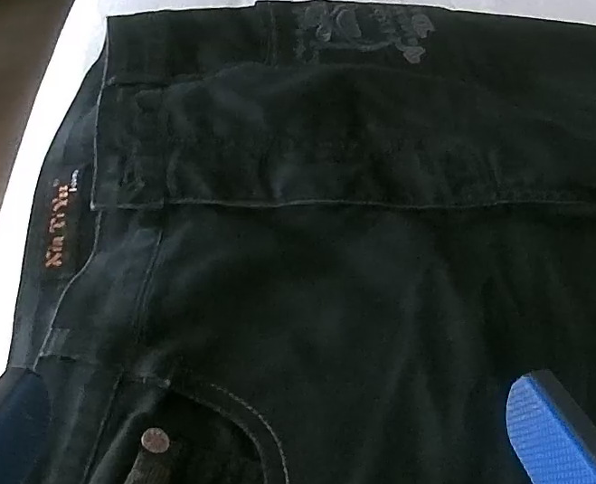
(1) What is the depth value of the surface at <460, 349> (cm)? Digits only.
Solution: 24.0
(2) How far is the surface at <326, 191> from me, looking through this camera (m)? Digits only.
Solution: 0.285
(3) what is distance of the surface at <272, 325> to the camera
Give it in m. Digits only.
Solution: 0.247
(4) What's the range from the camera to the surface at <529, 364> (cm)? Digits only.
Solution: 23.8
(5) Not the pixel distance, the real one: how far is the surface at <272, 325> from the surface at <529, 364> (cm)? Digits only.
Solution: 12.3
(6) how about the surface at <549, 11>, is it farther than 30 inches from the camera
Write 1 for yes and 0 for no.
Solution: 0
